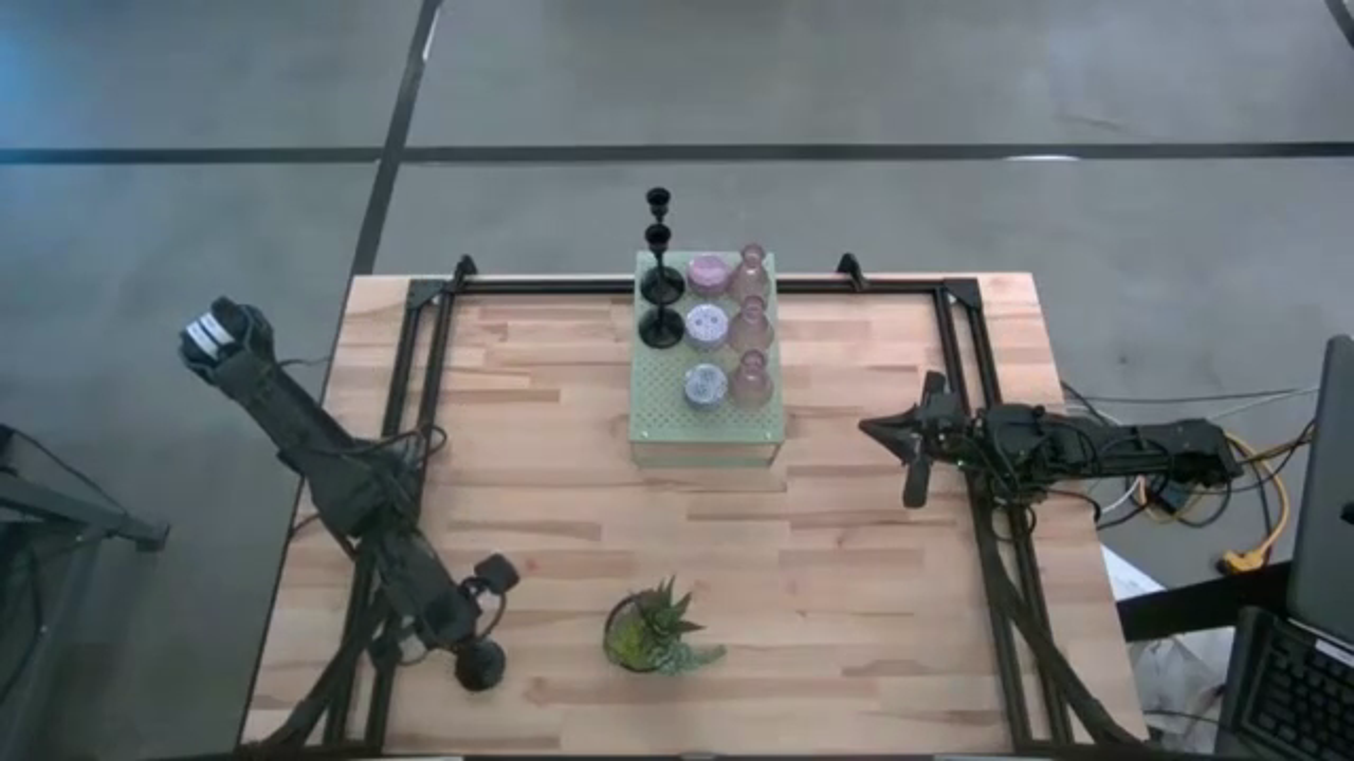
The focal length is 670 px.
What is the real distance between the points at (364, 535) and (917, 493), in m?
0.644
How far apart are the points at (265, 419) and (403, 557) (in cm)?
21.3
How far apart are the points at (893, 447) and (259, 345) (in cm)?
78.5
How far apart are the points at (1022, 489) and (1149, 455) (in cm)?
15.4
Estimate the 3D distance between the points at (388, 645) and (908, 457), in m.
0.670
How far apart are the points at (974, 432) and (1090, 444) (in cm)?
13.5
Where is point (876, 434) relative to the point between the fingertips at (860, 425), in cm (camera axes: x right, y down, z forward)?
1.8, 1.0, -1.9
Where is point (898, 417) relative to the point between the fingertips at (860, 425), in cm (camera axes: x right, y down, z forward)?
4.6, -1.3, -2.0
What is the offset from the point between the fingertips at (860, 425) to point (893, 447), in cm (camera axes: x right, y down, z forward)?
4.1, 2.8, -1.7
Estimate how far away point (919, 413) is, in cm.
90.3
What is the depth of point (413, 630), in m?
0.775
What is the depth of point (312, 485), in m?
0.714
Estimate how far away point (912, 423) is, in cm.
90.7
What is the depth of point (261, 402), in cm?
71.1
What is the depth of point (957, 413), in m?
0.846
